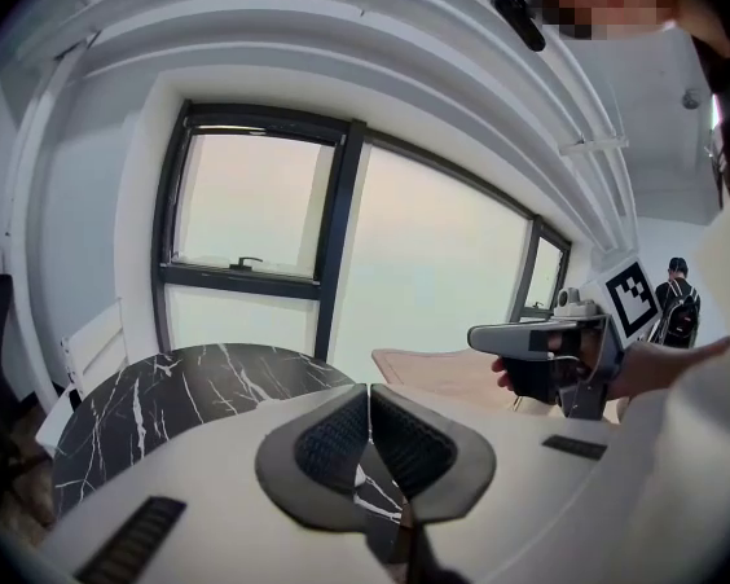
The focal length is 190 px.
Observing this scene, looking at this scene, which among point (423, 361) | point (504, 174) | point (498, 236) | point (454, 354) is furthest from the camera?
point (498, 236)

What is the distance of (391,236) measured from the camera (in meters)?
1.086

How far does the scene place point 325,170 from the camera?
88.4cm

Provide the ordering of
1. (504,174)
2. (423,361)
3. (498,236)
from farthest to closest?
(498,236) → (504,174) → (423,361)

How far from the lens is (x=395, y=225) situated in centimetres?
107.8

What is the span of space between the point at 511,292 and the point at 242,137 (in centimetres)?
218.2

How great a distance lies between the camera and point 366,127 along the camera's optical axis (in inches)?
32.89

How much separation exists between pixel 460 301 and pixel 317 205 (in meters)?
1.125

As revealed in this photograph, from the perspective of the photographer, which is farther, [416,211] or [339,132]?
[416,211]

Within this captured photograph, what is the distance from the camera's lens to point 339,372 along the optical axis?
2.068 feet

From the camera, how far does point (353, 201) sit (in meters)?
0.980

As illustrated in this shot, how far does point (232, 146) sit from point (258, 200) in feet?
1.052

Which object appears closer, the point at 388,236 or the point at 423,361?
the point at 423,361

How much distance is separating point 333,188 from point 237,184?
484 millimetres

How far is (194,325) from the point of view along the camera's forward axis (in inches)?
34.50

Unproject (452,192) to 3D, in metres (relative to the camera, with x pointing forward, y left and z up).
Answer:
(1.120, -0.566, 0.649)

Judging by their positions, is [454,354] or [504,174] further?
[504,174]

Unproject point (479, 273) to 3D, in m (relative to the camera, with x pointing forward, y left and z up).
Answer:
(1.319, -0.848, 0.133)

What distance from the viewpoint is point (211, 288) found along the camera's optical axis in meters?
0.837

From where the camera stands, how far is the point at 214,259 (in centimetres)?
85.8

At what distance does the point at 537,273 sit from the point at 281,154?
2.264 metres

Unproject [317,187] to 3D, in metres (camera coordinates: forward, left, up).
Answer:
(0.905, 0.241, 0.530)

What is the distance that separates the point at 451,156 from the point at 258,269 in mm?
1248
